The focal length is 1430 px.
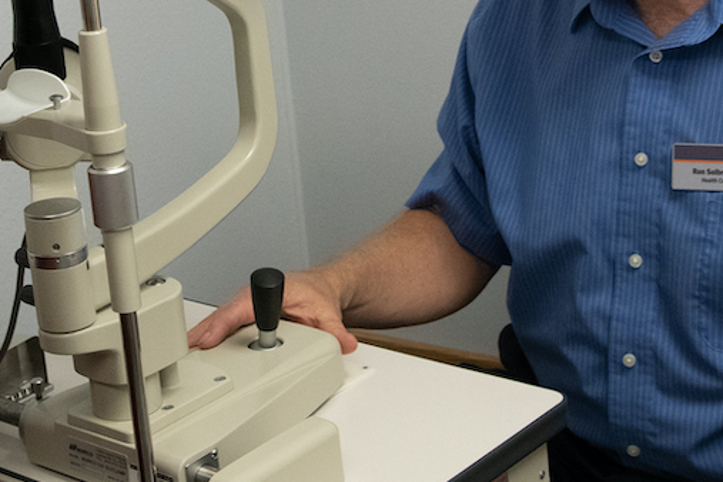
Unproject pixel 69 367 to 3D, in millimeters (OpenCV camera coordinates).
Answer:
(-336, 147, 1635)

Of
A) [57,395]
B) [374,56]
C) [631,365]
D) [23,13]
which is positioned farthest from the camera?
[374,56]

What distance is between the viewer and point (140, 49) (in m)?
2.35

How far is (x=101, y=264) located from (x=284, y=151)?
4.83 ft

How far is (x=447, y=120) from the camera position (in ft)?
6.25

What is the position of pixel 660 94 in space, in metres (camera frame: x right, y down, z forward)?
(0.34, -0.17, 1.68)

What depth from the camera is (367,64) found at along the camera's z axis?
2610mm

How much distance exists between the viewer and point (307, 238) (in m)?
2.84

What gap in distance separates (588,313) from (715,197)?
0.66 feet

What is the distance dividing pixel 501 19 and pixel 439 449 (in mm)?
654

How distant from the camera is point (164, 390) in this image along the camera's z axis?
1.38 m

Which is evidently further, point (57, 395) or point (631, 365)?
point (631, 365)

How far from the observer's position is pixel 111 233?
44.1 inches

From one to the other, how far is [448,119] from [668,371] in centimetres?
43

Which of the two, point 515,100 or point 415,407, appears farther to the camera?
point 515,100

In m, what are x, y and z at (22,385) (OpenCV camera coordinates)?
(-0.37, 0.16, 1.52)

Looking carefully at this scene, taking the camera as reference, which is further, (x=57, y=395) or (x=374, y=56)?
(x=374, y=56)

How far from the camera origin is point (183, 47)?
2.44 m

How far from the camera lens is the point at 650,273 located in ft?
5.58

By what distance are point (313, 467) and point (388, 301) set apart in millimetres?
547

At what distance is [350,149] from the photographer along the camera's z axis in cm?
270

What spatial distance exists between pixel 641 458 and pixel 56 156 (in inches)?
32.0

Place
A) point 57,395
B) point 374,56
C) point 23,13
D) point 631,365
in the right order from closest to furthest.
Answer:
point 23,13, point 57,395, point 631,365, point 374,56
